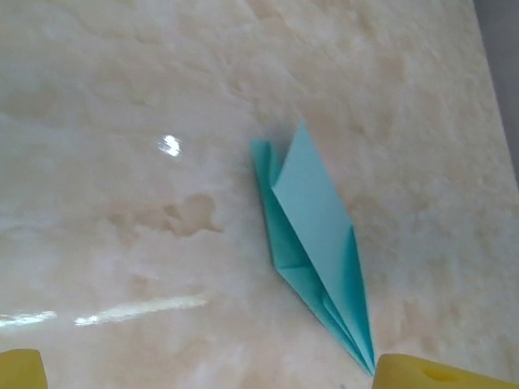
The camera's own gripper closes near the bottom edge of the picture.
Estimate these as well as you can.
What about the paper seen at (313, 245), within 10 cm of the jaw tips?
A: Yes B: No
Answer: B
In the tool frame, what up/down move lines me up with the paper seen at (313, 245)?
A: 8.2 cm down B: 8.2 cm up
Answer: A
